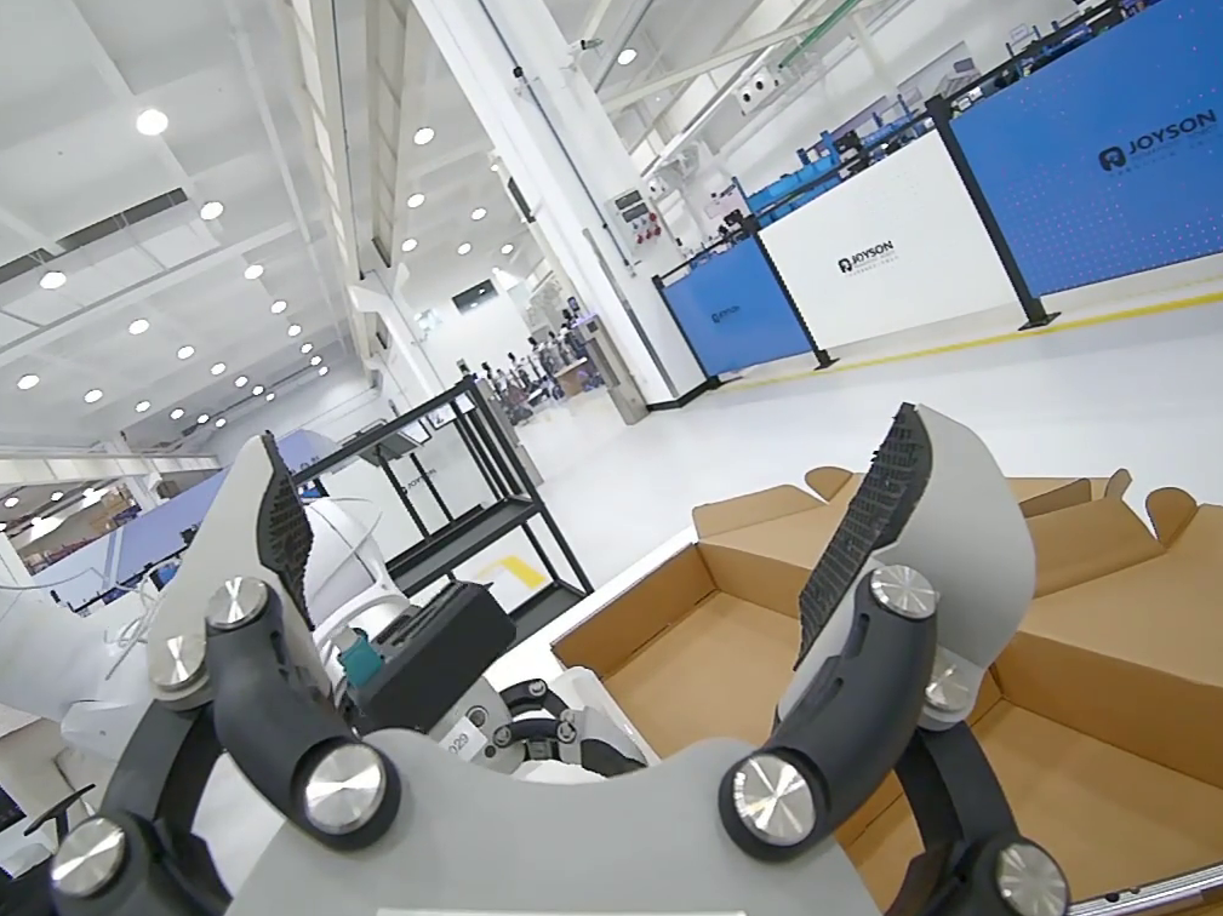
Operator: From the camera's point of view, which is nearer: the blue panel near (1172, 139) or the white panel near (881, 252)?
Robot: the blue panel
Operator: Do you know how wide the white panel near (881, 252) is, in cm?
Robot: ~102.4cm
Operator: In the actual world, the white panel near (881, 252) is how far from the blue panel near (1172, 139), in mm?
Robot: ~1161mm
